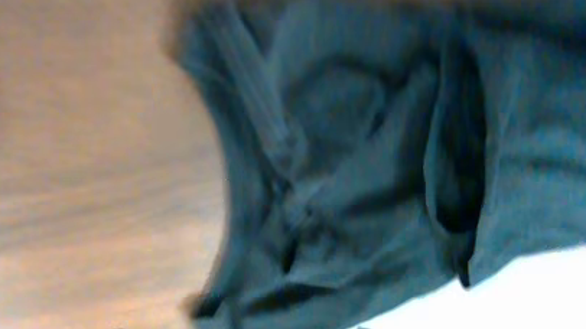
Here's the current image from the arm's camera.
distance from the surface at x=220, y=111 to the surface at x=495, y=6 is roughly 9 in
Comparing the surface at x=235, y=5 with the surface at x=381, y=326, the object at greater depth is the surface at x=381, y=326.
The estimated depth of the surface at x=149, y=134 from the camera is 11 in.
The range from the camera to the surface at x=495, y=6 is 15 in.
